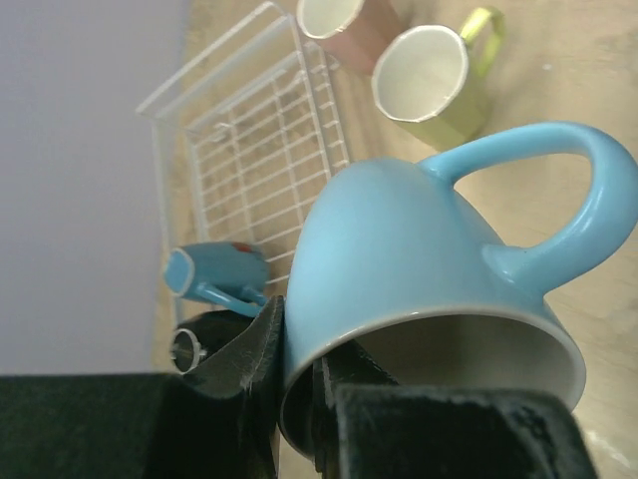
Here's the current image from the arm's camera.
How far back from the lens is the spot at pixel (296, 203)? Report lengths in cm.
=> That's 53.0 cm.
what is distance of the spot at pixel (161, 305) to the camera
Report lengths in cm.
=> Its depth is about 68.7 cm.
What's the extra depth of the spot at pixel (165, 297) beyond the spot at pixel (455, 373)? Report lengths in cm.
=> Estimated 53.3 cm.
